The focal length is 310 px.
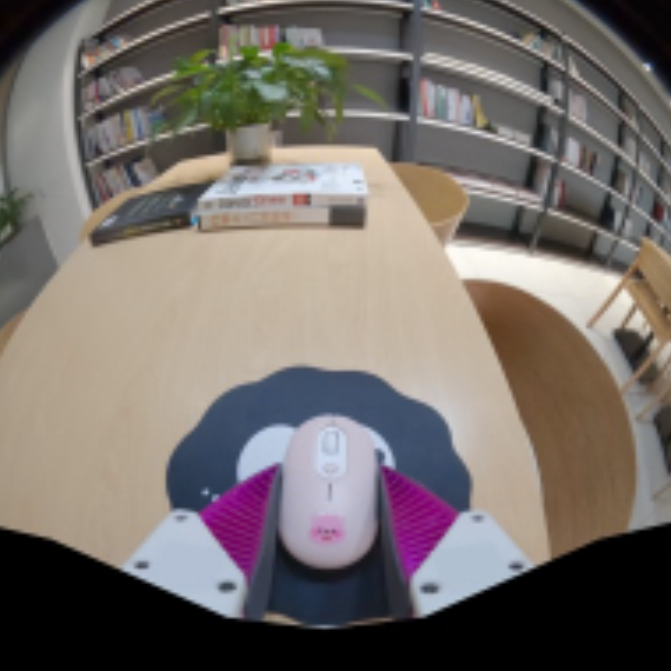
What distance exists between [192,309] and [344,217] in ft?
0.84

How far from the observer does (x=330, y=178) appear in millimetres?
472

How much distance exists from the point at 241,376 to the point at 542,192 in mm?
2462

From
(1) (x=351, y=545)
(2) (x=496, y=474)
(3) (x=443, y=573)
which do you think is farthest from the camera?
(2) (x=496, y=474)

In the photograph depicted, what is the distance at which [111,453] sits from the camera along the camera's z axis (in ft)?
0.63

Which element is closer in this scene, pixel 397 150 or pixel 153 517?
pixel 153 517

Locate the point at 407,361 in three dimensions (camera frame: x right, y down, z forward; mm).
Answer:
(65, 23, 272)

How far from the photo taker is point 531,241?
194.2 centimetres

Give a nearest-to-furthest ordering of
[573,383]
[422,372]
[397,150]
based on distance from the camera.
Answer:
[422,372]
[573,383]
[397,150]

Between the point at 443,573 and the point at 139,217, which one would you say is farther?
the point at 139,217

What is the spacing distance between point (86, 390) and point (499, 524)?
0.39m

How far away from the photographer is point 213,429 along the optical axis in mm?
216

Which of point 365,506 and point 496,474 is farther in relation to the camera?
point 496,474

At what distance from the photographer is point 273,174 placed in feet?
1.62

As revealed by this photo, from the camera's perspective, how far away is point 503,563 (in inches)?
2.42

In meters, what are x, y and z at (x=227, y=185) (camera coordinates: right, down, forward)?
(-0.181, -0.259, 0.462)

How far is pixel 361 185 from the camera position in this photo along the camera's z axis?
0.45 m

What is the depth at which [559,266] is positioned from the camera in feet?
6.42

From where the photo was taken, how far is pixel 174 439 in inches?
8.25

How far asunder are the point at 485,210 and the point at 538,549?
2.50m

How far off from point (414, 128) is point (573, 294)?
155.2 centimetres

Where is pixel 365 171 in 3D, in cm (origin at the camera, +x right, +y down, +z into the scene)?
(7.6, -40.6, 68.5)

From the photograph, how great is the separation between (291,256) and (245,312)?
0.379ft
